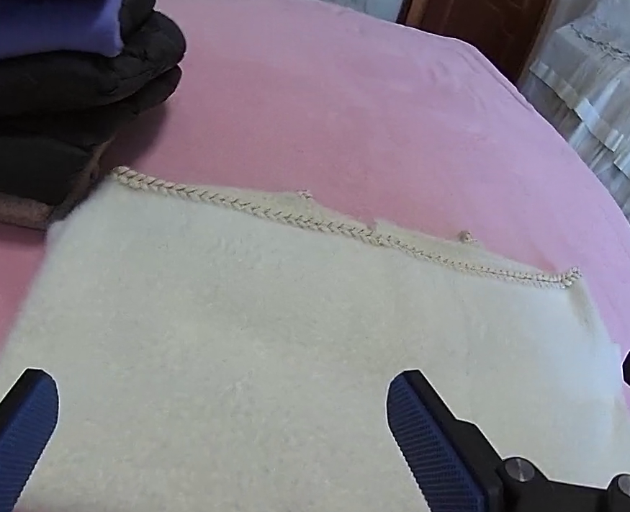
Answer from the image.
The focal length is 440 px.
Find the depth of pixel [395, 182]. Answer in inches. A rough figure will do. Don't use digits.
twenty-one inches
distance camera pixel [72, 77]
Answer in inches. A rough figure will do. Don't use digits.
ten inches
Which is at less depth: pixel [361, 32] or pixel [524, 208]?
pixel [524, 208]
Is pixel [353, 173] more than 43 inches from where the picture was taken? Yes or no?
no
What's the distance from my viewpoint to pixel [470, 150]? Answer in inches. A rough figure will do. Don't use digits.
twenty-seven inches
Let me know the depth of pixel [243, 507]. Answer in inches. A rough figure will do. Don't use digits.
eight inches
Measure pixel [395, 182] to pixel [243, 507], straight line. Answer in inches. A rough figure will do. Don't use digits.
sixteen inches
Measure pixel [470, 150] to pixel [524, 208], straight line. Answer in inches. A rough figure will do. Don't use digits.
five inches
